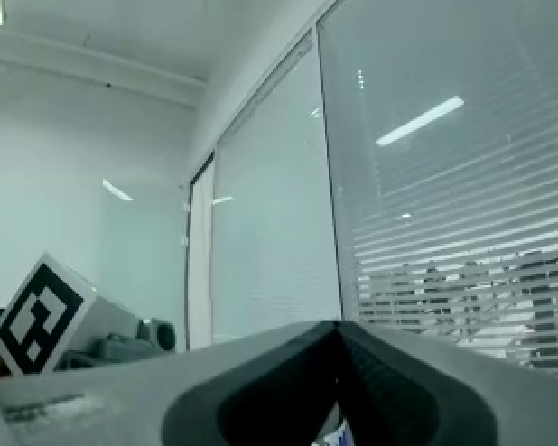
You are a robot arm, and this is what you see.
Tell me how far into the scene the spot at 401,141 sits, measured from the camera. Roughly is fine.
23 inches from the camera.
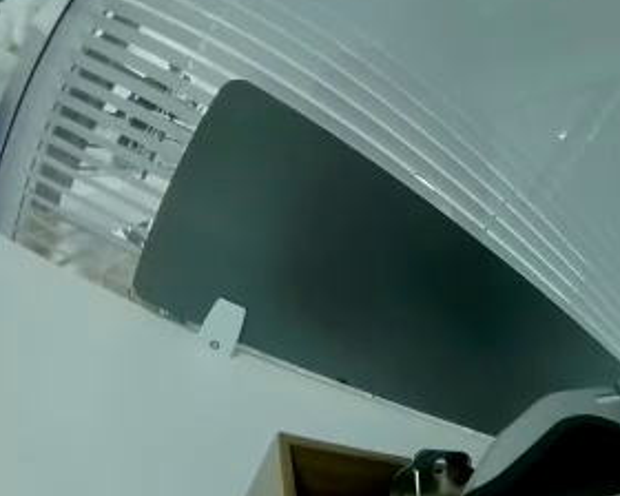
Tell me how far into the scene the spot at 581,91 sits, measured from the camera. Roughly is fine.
14 inches from the camera.
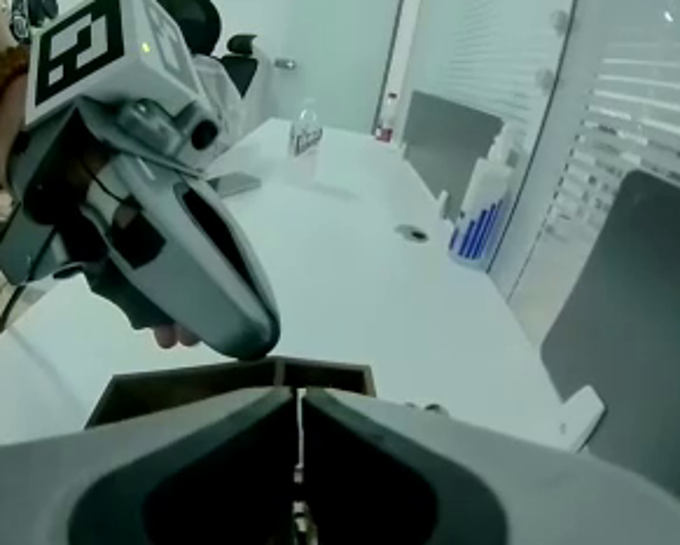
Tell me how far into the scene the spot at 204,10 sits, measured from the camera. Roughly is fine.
30 inches from the camera.
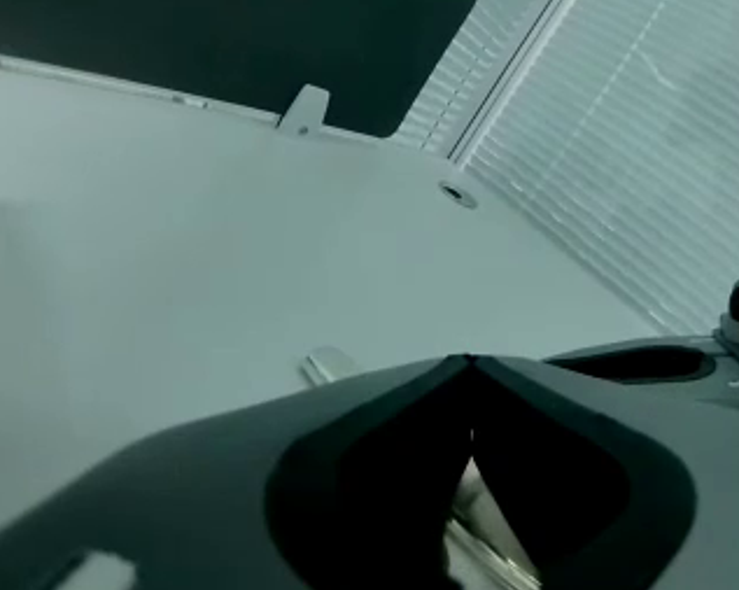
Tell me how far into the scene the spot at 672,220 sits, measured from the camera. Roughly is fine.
16 inches from the camera.
